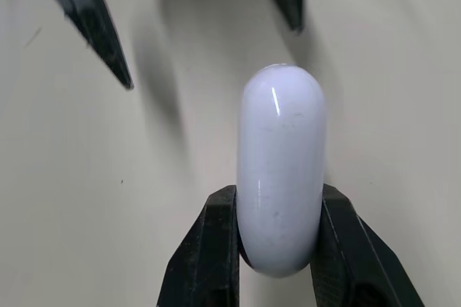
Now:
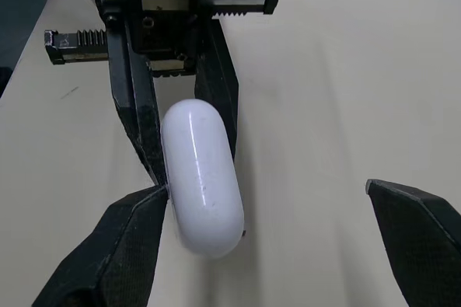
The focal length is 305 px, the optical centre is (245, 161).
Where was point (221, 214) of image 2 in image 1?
moved
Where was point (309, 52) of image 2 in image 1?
out of view
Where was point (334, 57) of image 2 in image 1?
out of view
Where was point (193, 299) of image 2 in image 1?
hidden
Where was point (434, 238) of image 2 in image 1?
on the gripper
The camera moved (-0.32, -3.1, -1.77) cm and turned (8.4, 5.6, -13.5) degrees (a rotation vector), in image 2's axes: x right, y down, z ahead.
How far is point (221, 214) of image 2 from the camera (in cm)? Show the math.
In image 1: it moved, so can't triangulate
Estimated depth: about 9.2 cm
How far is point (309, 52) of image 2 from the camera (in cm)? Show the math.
In image 1: out of view, so can't triangulate
Estimated depth: about 24.6 cm
